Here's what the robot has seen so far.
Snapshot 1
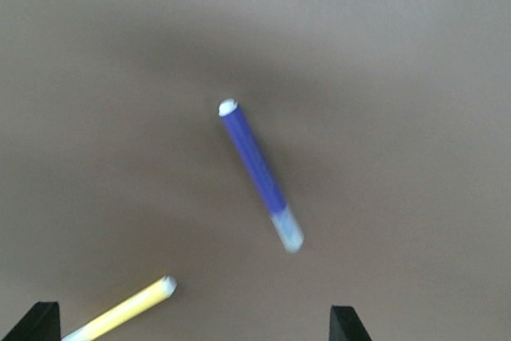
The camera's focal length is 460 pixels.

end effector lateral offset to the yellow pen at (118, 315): left: 8.6 cm
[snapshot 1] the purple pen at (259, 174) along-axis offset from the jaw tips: 19.4 cm
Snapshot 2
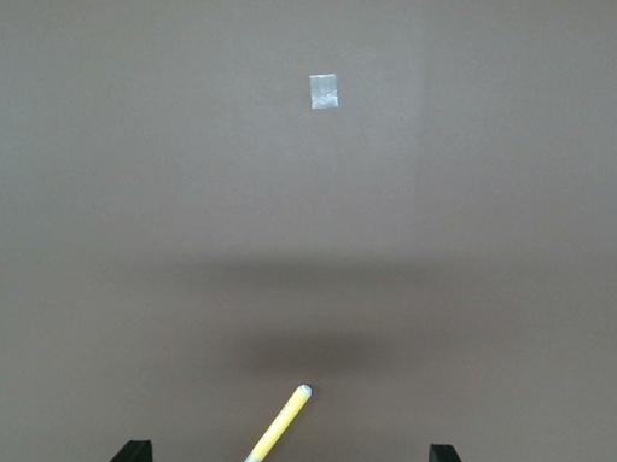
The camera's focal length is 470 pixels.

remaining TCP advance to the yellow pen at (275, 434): 32.3 cm
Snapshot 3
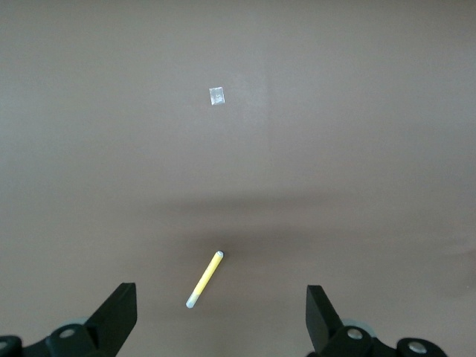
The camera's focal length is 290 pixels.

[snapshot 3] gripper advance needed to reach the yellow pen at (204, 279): 38.5 cm
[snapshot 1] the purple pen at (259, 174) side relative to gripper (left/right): right
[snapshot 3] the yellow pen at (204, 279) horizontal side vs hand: left
